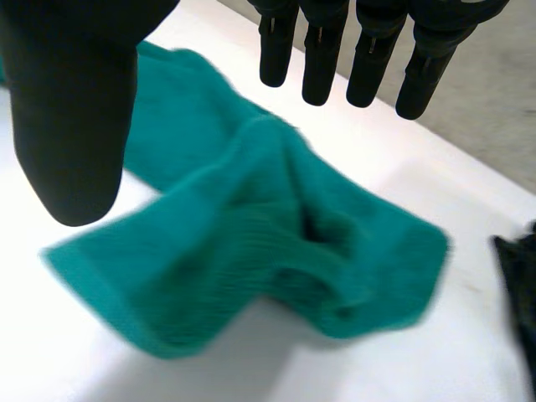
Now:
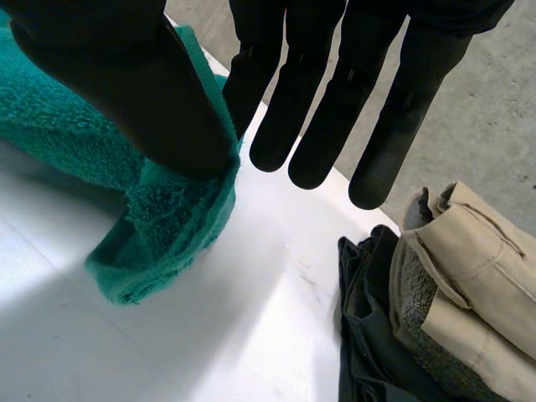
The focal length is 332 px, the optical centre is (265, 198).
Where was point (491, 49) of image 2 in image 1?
out of view
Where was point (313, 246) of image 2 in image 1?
[467, 250]
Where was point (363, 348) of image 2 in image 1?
out of view
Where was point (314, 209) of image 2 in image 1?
[458, 208]
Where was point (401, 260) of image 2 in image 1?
out of view
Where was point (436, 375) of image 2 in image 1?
out of view
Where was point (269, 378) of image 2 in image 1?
[461, 387]
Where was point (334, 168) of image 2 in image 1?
[465, 152]
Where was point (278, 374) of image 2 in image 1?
[468, 383]
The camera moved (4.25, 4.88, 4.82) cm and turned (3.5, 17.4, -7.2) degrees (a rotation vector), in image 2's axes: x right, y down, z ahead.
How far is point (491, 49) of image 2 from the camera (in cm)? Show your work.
Same point in image 1: out of view, so can't triangulate
Depth by eye ~ 51.0 cm
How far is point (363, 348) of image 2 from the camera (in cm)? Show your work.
Same point in image 1: out of view, so can't triangulate
Depth by eye ~ 24.0 cm
